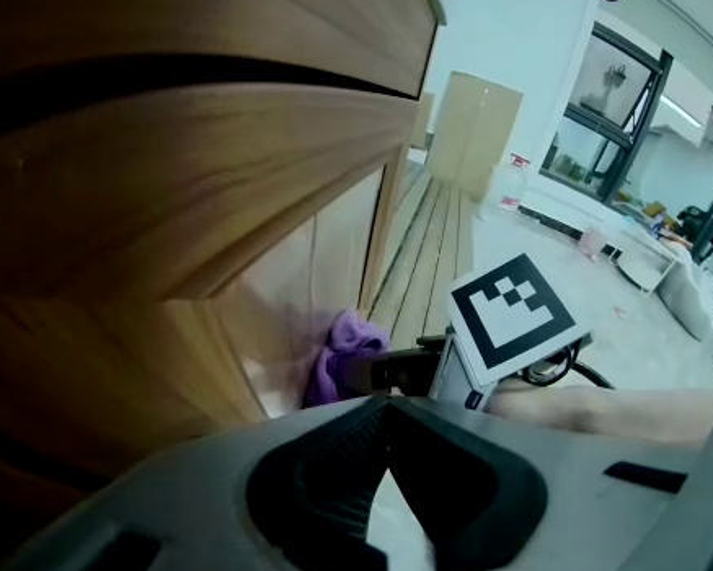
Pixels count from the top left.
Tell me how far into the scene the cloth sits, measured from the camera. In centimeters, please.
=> 21.4cm
